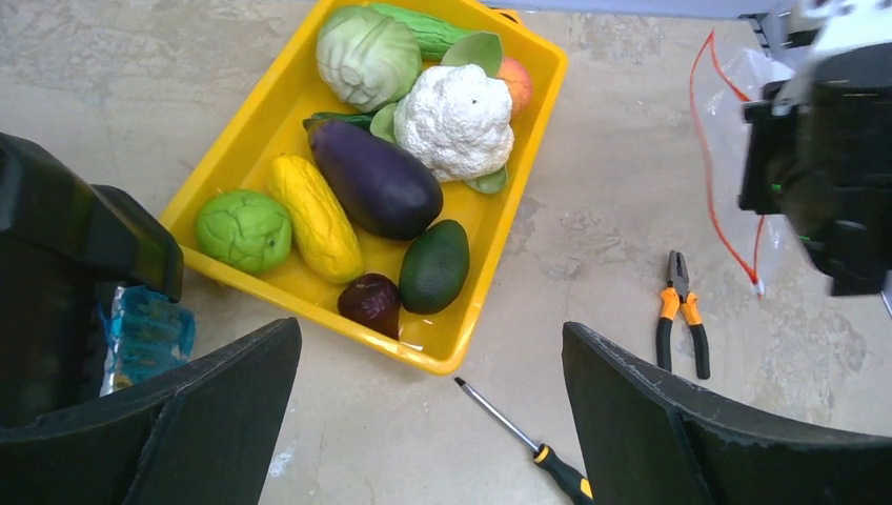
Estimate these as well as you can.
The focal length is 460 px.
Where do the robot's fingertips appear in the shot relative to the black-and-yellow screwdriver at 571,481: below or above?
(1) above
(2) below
(1)
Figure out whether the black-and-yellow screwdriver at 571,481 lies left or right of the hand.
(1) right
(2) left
(1)
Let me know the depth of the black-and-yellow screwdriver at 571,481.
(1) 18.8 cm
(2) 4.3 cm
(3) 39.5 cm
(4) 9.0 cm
(3)
